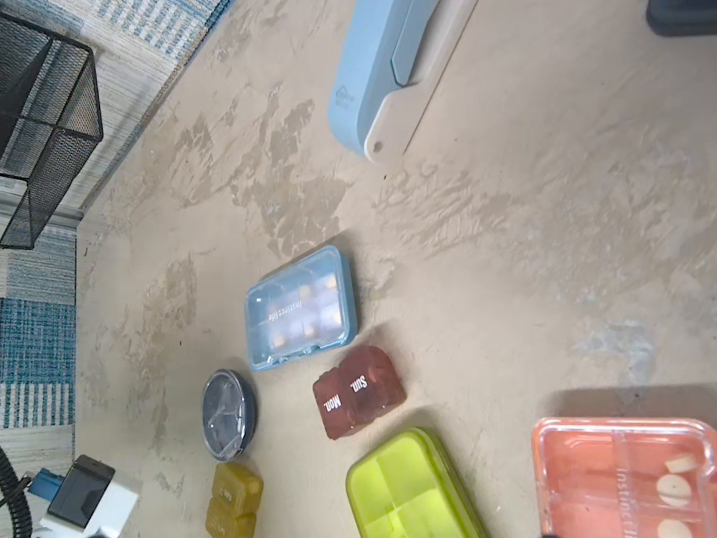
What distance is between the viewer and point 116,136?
0.686 meters

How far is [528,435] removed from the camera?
0.234m

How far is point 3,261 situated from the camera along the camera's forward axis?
74.9cm

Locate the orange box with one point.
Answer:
(638,519)

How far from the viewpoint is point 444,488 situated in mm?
243

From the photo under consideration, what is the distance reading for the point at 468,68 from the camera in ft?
0.980

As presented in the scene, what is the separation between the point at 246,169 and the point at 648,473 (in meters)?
0.383

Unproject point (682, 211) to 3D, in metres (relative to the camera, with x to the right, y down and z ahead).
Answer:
(0.142, -0.022, 0.215)

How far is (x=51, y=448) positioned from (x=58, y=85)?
1.768ft

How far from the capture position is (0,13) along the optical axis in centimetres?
49.1

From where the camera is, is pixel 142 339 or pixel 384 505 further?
pixel 142 339

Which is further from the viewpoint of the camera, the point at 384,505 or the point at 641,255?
the point at 384,505

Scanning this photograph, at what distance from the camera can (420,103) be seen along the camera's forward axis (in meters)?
0.305

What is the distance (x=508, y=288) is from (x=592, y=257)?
0.138ft

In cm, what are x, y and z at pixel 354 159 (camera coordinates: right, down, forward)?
(-0.5, -7.6, 35.2)

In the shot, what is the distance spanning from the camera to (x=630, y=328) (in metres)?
0.219

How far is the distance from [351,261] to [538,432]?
166 mm

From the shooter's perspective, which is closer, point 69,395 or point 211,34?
point 211,34
